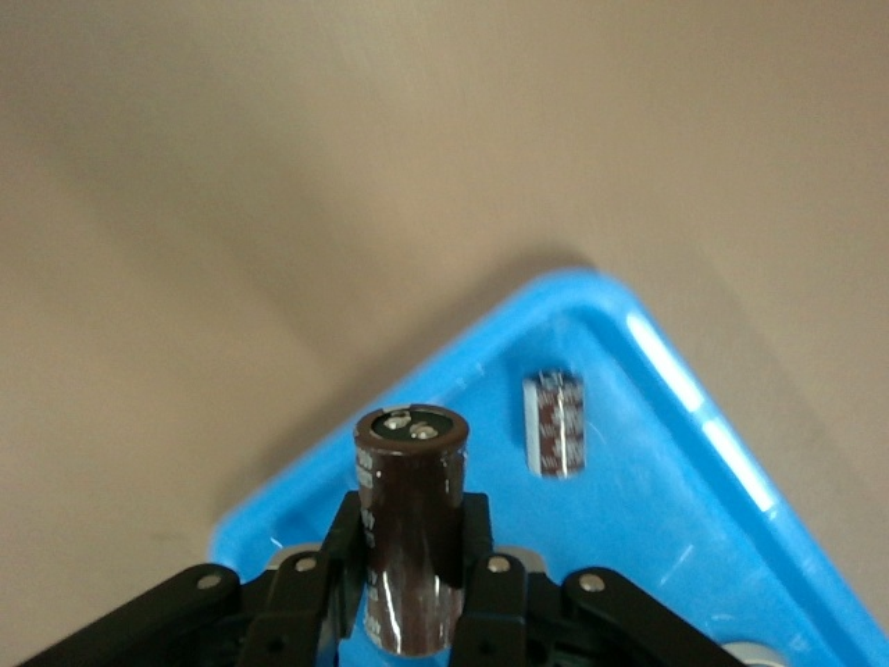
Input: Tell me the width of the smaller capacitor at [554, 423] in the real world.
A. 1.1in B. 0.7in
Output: A.
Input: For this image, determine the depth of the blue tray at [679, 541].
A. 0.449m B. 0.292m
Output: B.
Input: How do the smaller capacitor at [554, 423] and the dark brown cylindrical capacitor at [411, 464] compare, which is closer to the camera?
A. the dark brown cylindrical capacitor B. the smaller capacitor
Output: A.
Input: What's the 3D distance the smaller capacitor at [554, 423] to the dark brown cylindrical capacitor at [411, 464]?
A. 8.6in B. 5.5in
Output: B.
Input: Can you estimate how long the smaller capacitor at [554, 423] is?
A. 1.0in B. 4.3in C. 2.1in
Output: C.
